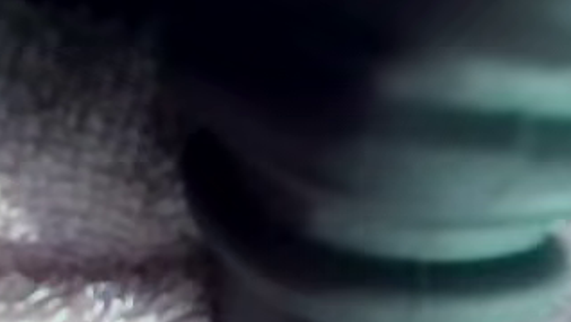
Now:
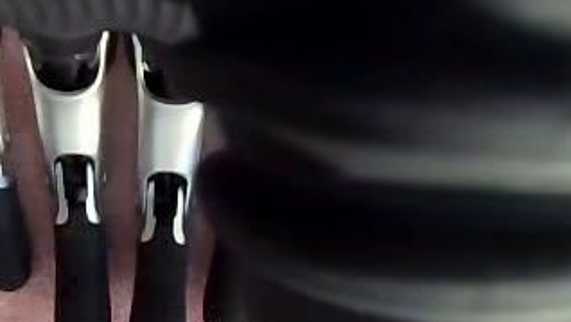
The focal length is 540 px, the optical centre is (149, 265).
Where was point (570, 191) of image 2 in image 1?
on the gripper
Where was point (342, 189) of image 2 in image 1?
on the gripper
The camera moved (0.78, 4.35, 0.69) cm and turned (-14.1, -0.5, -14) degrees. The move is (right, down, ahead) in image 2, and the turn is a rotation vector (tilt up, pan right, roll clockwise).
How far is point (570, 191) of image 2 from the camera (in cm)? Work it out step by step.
Match in image 1: it moves with the camera, so can't triangulate
Estimated depth ≈ 5.2 cm
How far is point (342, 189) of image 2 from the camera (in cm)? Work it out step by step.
Match in image 1: it moves with the camera, so can't triangulate
Estimated depth ≈ 5.6 cm
